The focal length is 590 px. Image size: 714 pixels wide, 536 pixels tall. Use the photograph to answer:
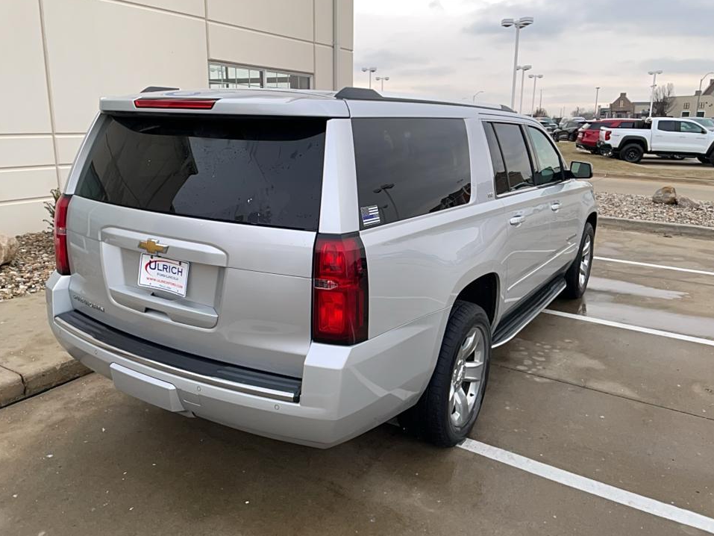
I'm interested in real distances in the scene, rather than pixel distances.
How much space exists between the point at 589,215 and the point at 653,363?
1.94m

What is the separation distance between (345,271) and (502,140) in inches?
85.1

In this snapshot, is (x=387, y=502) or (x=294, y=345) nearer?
(x=294, y=345)

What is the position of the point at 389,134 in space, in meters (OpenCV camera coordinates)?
(0.16, -0.64, 2.78)

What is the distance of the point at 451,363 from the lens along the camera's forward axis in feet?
9.99

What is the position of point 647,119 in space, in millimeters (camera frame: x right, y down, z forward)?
(12358, -6292, 24907)

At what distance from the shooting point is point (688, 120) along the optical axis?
2399 cm

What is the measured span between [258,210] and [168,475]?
1595 mm

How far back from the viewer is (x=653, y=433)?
3.62 m

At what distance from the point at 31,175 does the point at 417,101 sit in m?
6.56

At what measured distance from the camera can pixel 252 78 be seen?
1136 centimetres

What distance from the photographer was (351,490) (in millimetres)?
2985

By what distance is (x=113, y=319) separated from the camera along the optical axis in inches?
114

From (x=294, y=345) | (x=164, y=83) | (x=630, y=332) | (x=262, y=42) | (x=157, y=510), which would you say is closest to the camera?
(x=294, y=345)

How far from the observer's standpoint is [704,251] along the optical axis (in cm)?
884

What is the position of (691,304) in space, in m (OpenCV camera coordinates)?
(3.55, 0.38, 6.22)

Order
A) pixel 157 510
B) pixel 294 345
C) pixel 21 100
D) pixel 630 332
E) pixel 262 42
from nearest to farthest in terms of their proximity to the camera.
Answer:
1. pixel 294 345
2. pixel 157 510
3. pixel 630 332
4. pixel 21 100
5. pixel 262 42

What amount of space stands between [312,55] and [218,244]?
11.0 m

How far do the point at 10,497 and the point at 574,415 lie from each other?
325 centimetres

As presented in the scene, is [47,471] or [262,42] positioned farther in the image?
[262,42]

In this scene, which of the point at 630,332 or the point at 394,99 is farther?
the point at 630,332

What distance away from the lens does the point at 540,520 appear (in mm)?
2782

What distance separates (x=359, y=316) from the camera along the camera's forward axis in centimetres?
237
